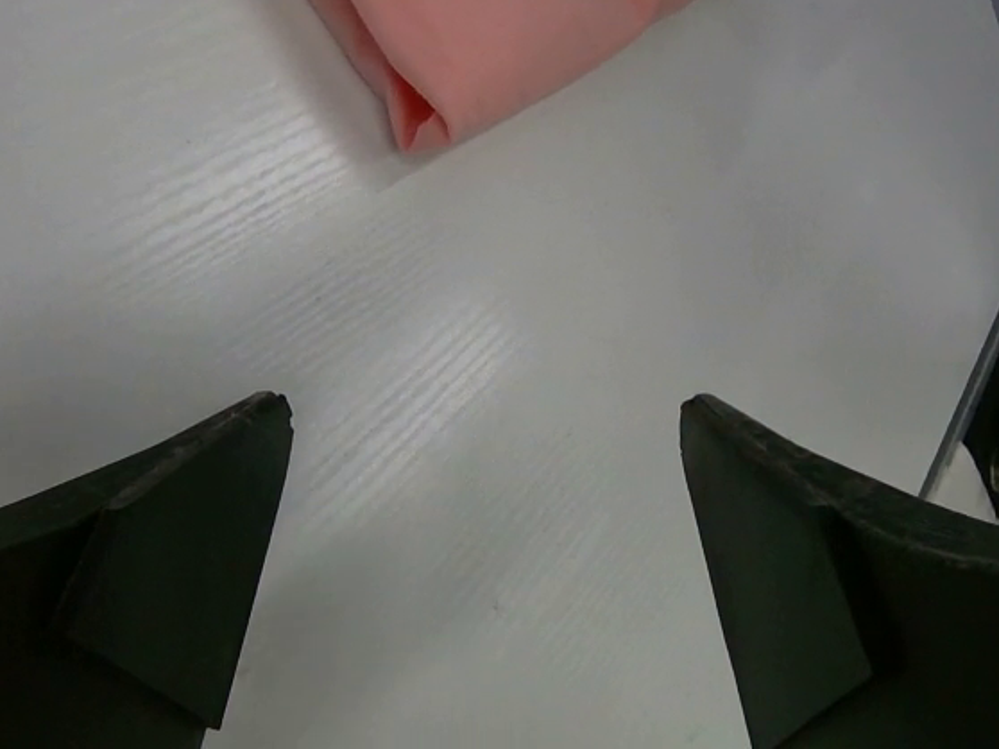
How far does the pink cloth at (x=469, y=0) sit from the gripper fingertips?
133 millimeters.

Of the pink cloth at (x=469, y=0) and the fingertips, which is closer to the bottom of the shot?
The fingertips.

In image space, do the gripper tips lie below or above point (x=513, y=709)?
Above.

